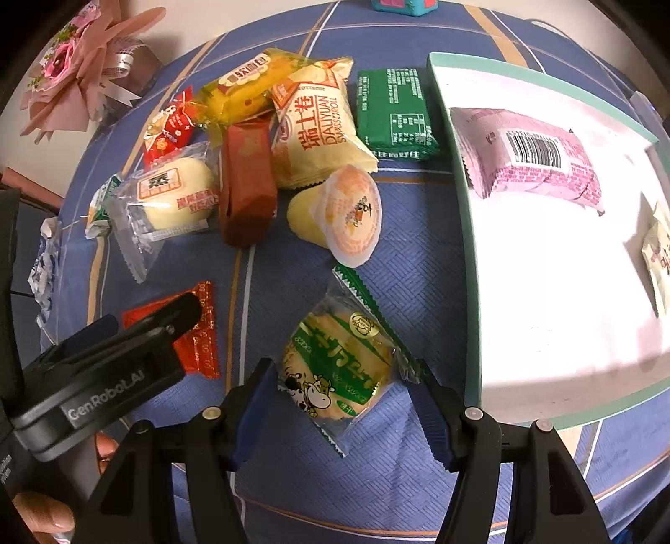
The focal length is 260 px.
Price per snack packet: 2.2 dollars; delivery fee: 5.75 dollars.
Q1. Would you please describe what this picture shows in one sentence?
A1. A black gripper is positioned over a table with a blue patterned cloth, where various wrapped snacks lie beside a white tray with a green rim.

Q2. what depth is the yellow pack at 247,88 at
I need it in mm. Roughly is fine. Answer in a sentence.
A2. I'd estimate 145 mm.

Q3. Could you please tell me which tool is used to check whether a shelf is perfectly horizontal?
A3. A spirit level

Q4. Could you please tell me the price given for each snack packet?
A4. Each snack packet costs 2.2 dollars.

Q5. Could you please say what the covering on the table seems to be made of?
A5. Woven fabric

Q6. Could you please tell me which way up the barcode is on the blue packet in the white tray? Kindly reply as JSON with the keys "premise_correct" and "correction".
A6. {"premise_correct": false, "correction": "The packet with the barcode in the white tray is pink, not blue."}

